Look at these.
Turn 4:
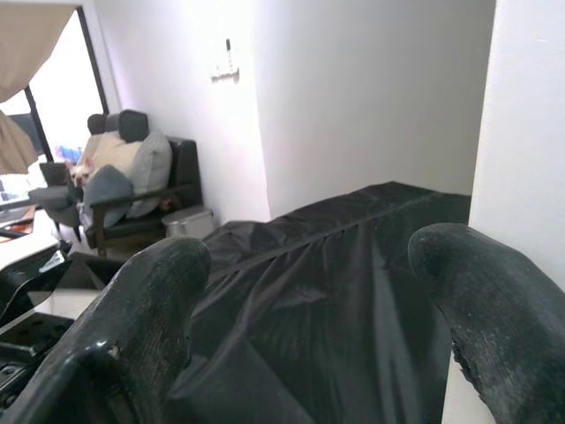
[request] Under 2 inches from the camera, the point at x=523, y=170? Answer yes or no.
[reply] no
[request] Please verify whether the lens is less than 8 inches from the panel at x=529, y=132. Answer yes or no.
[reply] yes
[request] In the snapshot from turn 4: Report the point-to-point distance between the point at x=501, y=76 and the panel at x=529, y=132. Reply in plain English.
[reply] 0.6 inches or so.
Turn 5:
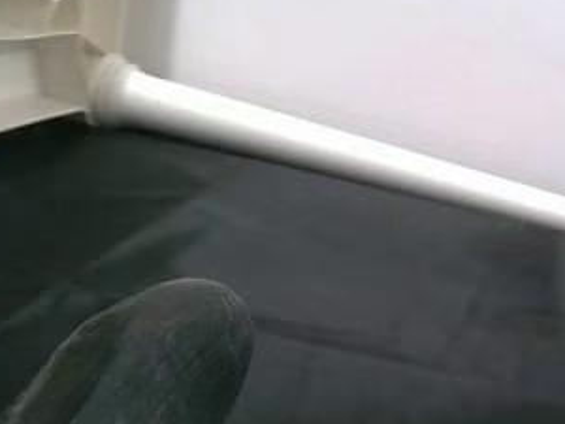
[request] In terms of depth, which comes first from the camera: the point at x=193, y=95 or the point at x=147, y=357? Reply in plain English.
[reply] Looks like the point at x=147, y=357.
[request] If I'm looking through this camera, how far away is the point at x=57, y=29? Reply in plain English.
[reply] 18.9 inches, roughly.
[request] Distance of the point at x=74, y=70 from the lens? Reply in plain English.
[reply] 19.9 inches from the camera.
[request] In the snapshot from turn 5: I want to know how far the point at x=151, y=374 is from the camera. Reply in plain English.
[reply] That's 3.0 inches.
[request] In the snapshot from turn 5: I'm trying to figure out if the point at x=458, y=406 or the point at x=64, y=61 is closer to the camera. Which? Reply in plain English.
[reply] The point at x=458, y=406 is nearer.
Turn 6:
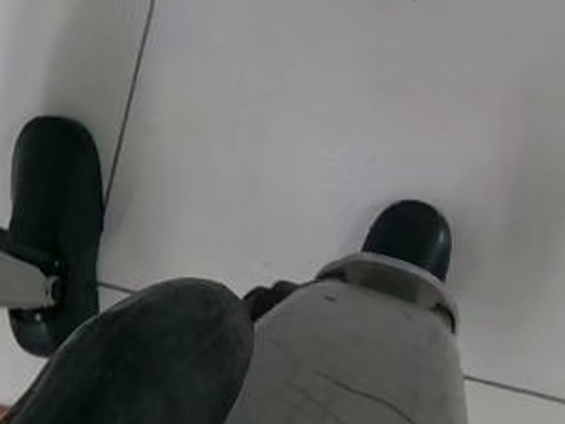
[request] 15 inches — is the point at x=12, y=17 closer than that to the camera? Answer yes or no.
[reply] no
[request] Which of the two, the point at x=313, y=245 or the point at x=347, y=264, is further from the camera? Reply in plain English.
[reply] Farther: the point at x=313, y=245
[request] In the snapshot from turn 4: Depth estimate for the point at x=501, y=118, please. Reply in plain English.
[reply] 3.5 inches, roughly.
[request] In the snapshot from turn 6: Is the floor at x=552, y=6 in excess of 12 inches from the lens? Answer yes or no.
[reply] yes
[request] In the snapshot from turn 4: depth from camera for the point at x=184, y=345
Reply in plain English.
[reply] 3.1 inches from the camera.
